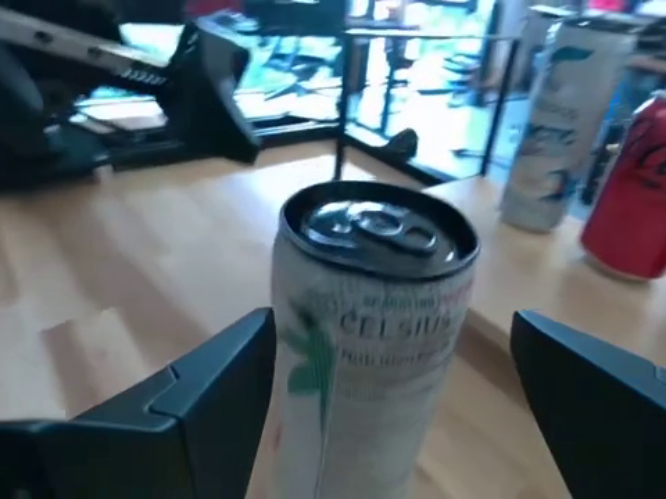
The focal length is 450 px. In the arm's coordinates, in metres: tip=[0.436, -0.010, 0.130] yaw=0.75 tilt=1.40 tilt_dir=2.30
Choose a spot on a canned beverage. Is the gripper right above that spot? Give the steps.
Canned beverage: at (376, 244)
Where the gripper would land: (406, 327)
Offset right in the image ≈ -0.008 m
Offset up in the image ≈ 0.015 m
Image right, in the arm's axes = (cos(yaw), sin(yaw)) = (cos(0.75), sin(0.75)) = (0.732, 0.682)
Image up, in the arm's axes = (-sin(yaw), cos(yaw)) = (-0.682, 0.732)
Move = offset right × image right + offset up × image up = -0.008 × (0.732, 0.682) + 0.015 × (-0.682, 0.732) = (-0.016, 0.006) m
Goal = tip + move = (0.436, -0.010) + (-0.016, 0.006) = (0.420, -0.004) m
Length of the move = √((-0.016)² + 0.006²) = 0.017 m
Lined up (within 0.02 m)? 0.017 < 0.02, so yes
